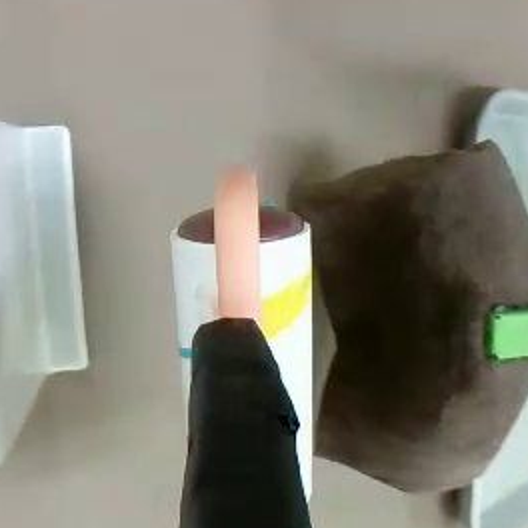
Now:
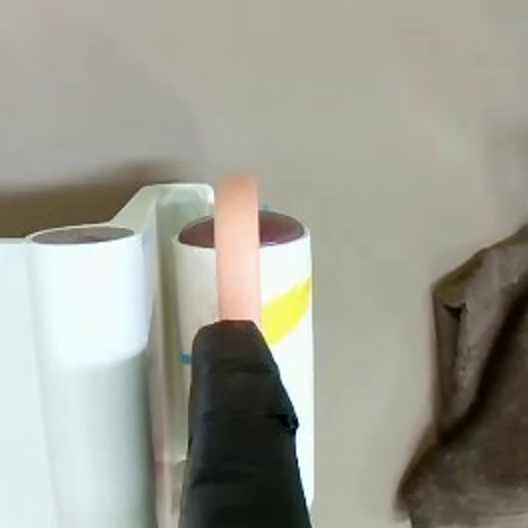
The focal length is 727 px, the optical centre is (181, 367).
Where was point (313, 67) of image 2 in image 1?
[166, 37]
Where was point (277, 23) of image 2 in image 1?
[132, 0]
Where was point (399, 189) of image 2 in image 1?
[253, 142]
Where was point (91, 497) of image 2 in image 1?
out of view
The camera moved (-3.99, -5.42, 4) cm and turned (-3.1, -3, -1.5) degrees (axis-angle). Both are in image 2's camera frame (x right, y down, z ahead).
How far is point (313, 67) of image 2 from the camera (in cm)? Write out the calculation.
Match in image 1: (166, 37)
Lens distortion: too large to triangulate
Estimated depth ~ 27.9 cm
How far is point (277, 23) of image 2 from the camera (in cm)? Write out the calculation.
Match in image 1: (132, 0)
Lens distortion: too large to triangulate
Estimated depth ~ 26.5 cm
